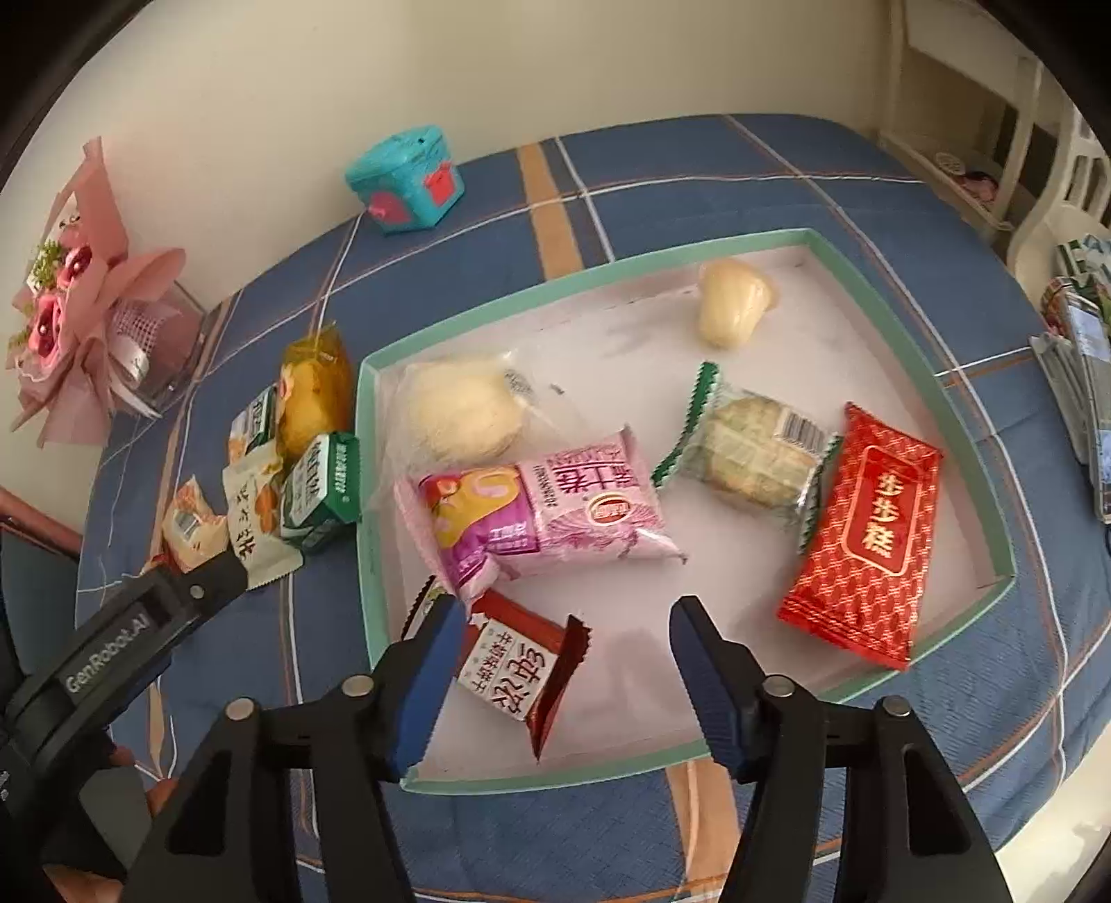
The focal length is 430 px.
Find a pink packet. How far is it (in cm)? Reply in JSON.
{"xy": [588, 503], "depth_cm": 15.1}
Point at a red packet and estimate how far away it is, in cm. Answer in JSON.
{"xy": [858, 587], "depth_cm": 12.9}
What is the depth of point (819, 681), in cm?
14.1
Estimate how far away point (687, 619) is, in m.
0.097
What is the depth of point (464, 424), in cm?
17.5
